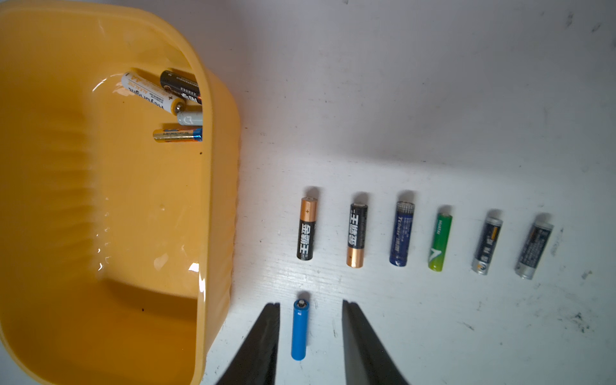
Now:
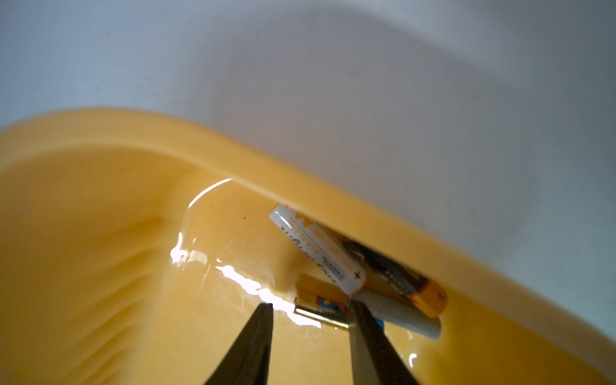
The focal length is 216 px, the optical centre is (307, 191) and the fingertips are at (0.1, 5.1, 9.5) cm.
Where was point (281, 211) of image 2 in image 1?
[125, 79]
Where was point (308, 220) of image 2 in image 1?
[138, 78]
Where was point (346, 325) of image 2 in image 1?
[183, 136]
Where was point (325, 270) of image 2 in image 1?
[154, 101]
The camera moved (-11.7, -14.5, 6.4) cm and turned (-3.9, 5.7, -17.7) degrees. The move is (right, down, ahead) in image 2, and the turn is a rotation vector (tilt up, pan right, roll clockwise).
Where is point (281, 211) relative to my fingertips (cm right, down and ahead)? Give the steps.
Match in image 1: (125, 79)
Lens distortion: small
With the camera's turn undone = (125, 79) rotated by (3.9, -5.7, 17.7) degrees = (128, -13)
Parallax in y = -13 - 211 = -224 px
Pixels from centre = -13 - 191 = -204 px
Depth = (focal length * move down - pixels from centre * move ahead) / parallax = (216 * (-14.5) - (-204) * 6.4) / (-224) = (-3132 - (-1305.6)) / (-224) = -1826.4 / (-224) = 8.2 cm
Right of the camera = (x - centre x) * depth / focal length = (281 - 307) * 8.2 / 216 = -1.0 cm
Down from the camera = (y - centre y) * depth / focal length = (211 - 191) * 8.2 / 216 = 0.8 cm
Offset = (right, down, depth) - fingertips = (-1.0, 0.8, 8.2) - (0.1, 5.1, 9.5) = (-1.1, -4.3, -1.3) cm
Between the fingers? no
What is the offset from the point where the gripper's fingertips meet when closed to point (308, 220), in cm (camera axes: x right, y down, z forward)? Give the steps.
Match in image 1: (138, 78)
Lens distortion: small
With the camera's turn undone = (138, 78) rotated by (3.9, -5.7, 17.7) degrees = (143, -9)
Parallax in y = -9 - 220 = -229 px
Pixels from centre = -9 - 191 = -200 px
Depth = (focal length * move down - pixels from centre * move ahead) / parallax = (216 * (-14.5) - (-200) * 6.4) / (-229) = (-3132 - (-1280)) / (-229) = -1852 / (-229) = 8.1 cm
Right of the camera = (x - centre x) * depth / focal length = (308 - 307) * 8.1 / 216 = 0.0 cm
Down from the camera = (y - centre y) * depth / focal length = (220 - 191) * 8.1 / 216 = 1.1 cm
Offset = (right, down, depth) - fingertips = (0.0, 1.1, 8.1) - (0.1, 5.1, 9.5) = (-0.1, -4.0, -1.4) cm
Between the fingers? no
